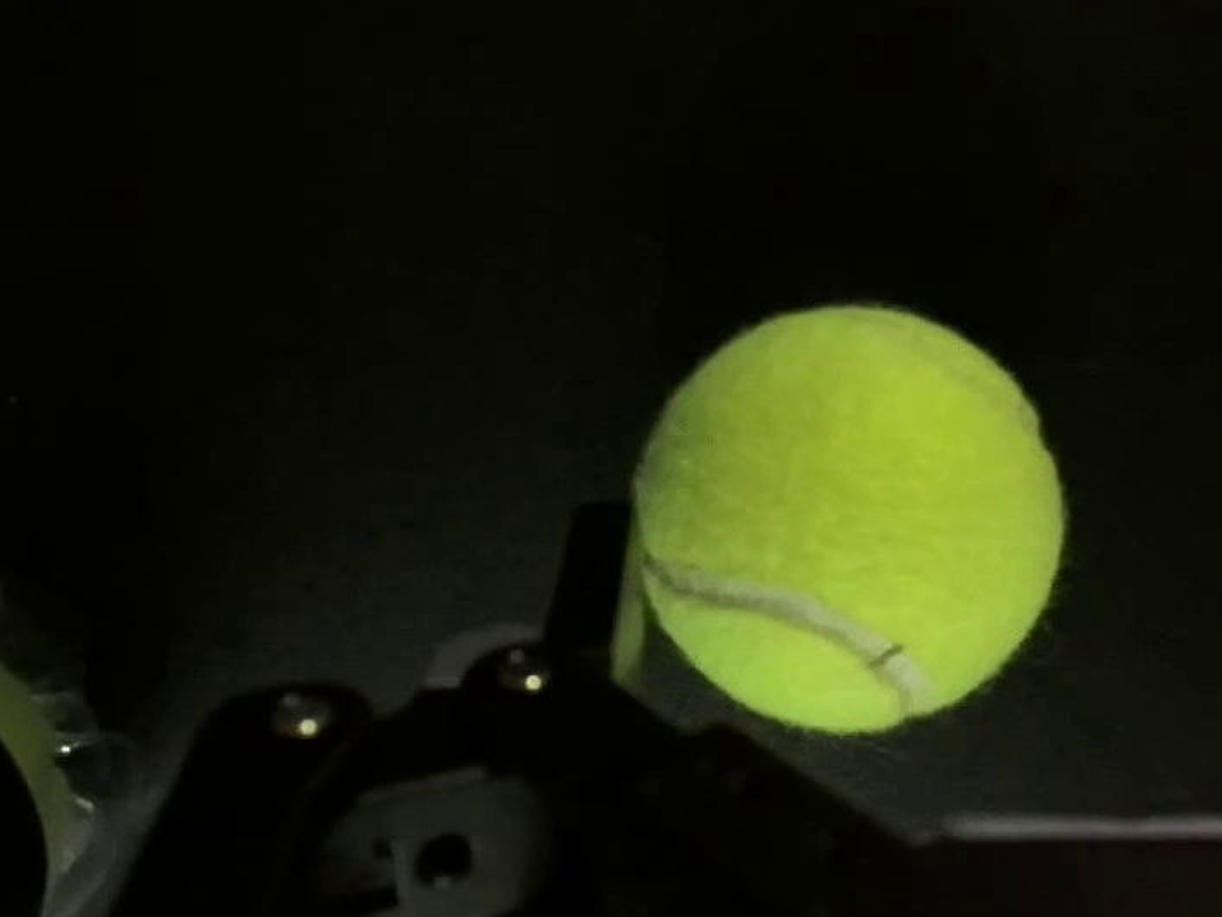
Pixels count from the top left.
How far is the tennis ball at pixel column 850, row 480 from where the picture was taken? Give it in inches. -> Close to 7.0 inches.
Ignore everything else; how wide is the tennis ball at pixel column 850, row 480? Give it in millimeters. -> Approximately 66 millimeters.
